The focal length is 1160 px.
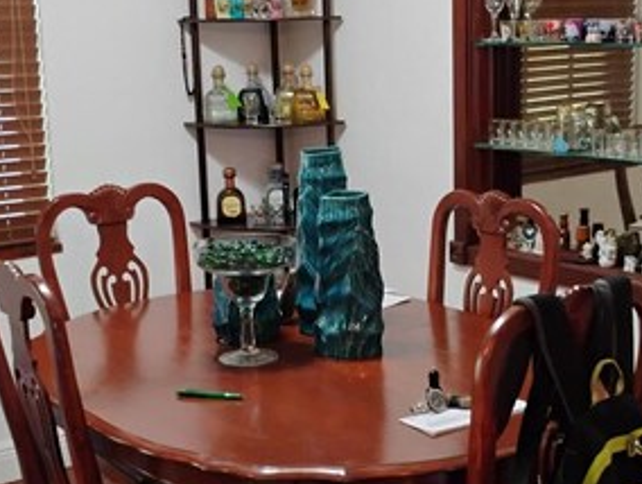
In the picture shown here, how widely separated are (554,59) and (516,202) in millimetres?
740

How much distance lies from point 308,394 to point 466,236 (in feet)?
4.95

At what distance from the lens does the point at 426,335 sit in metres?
2.55

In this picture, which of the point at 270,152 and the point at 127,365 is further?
the point at 270,152

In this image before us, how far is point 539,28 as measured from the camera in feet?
10.7

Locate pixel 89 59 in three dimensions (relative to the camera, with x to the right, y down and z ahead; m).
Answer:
(-0.75, -0.59, 3.83)

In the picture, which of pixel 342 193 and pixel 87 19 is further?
pixel 87 19

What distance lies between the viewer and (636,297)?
1.82 meters

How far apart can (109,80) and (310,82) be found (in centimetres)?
69

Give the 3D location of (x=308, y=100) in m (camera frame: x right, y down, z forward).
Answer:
(-0.04, -0.48, 3.99)

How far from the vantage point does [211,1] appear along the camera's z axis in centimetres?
398

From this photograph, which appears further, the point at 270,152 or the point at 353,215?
the point at 270,152

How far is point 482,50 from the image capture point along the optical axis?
3.43 m

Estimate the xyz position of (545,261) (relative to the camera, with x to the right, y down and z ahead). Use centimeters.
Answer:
(54, 5, 275)

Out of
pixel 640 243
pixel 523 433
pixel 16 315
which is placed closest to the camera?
pixel 523 433

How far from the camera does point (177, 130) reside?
4053 millimetres

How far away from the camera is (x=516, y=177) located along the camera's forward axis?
3.53 m

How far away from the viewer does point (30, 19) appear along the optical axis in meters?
3.71

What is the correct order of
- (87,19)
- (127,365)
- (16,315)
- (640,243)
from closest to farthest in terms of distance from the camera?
(16,315), (127,365), (640,243), (87,19)

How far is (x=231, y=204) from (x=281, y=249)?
5.37 feet

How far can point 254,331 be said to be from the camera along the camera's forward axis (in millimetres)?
2499

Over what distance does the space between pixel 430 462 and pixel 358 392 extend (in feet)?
1.24

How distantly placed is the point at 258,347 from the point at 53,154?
1.58 meters
